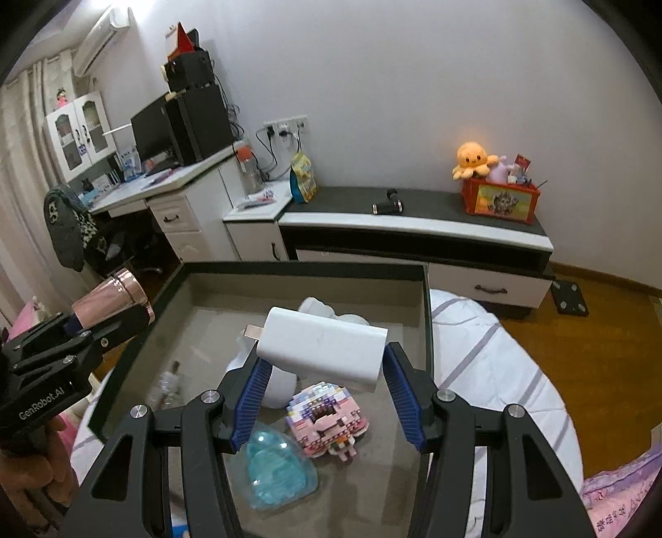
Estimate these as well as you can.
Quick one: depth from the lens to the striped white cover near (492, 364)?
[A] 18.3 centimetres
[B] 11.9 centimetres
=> [A] 18.3 centimetres
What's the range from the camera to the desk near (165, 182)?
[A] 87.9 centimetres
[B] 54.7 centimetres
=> [A] 87.9 centimetres
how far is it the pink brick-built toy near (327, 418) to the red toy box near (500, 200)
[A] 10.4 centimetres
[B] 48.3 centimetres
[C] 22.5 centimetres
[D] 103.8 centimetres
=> [D] 103.8 centimetres
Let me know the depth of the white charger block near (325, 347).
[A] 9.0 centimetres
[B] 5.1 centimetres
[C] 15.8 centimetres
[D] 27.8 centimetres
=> [A] 9.0 centimetres
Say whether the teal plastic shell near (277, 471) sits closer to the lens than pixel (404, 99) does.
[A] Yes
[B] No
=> [A] Yes
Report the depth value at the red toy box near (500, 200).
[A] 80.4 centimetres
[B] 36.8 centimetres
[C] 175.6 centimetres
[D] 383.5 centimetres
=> [A] 80.4 centimetres
